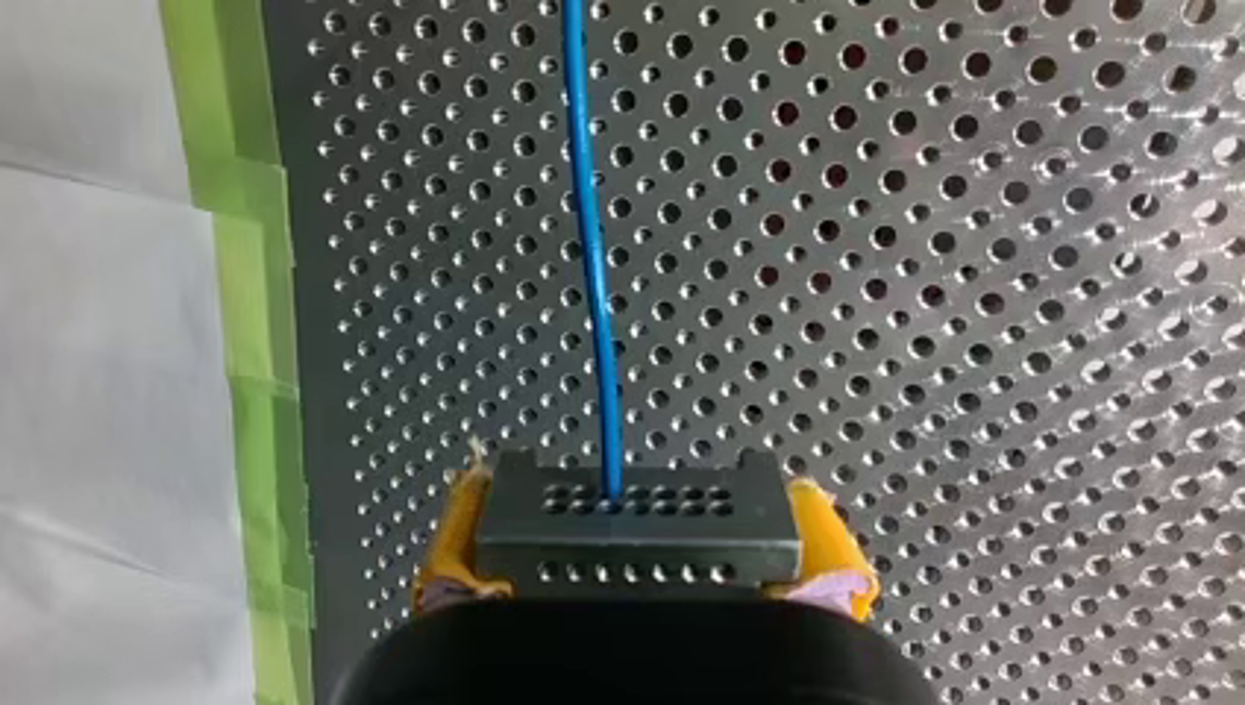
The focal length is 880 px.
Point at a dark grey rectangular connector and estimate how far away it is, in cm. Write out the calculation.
Location: (694, 536)
Edge pixels: (480, 524), (794, 524)
Span in the image = 794 - 480 = 314 px
Physical span ≈ 4.0 cm
Depth = focal length * physical span / span in the image = 880 * 4.0 / 314 = 11.2 cm
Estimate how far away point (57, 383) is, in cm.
49.4
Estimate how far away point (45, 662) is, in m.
0.62
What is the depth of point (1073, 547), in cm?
34.9
